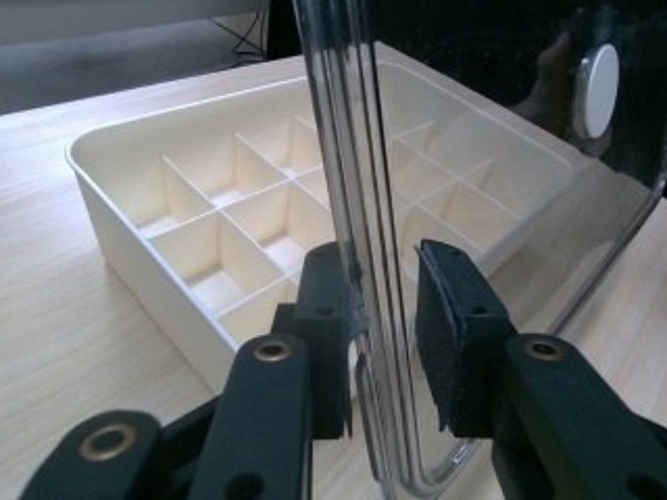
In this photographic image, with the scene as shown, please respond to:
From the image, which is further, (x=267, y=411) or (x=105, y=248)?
(x=105, y=248)

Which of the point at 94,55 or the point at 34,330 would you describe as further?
the point at 94,55

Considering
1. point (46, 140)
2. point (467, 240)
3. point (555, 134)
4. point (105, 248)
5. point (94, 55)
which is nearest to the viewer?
point (467, 240)

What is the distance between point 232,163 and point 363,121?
276 mm

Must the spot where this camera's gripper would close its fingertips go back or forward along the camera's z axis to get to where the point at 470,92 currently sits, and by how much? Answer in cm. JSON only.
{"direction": "forward", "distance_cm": 3.7}

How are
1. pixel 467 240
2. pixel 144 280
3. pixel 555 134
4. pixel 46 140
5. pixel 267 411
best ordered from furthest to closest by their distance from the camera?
1. pixel 46 140
2. pixel 144 280
3. pixel 555 134
4. pixel 467 240
5. pixel 267 411

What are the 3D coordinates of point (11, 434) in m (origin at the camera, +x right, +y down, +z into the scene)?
(-0.148, 0.085, 0.208)

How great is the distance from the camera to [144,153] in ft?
0.926

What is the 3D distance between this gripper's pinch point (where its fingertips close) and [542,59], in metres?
0.136

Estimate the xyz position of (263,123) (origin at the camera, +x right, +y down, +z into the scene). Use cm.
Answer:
(-5.2, -9.5, 34.2)

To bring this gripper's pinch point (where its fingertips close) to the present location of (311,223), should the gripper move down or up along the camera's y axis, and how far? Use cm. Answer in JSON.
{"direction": "up", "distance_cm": 2.5}

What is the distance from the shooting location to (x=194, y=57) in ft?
5.964

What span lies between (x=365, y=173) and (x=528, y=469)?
0.054m

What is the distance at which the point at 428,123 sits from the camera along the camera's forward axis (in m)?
0.126

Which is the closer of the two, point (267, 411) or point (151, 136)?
point (267, 411)

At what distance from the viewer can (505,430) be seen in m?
0.075

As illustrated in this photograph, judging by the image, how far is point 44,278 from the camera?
268 millimetres

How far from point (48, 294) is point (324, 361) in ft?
0.795

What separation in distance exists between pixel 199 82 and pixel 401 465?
45.3cm

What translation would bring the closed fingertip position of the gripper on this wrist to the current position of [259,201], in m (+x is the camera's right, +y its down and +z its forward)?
(-0.058, -0.039, 0.176)

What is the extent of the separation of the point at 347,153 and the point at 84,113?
1.272 feet

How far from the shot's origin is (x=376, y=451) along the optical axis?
10.3 centimetres

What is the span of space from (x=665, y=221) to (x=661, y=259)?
0.243 feet

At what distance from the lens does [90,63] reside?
162.0cm

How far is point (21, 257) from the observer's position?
0.274 metres

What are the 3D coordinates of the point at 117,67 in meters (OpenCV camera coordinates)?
(-0.782, -0.663, 1.645)

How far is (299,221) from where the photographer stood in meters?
0.314
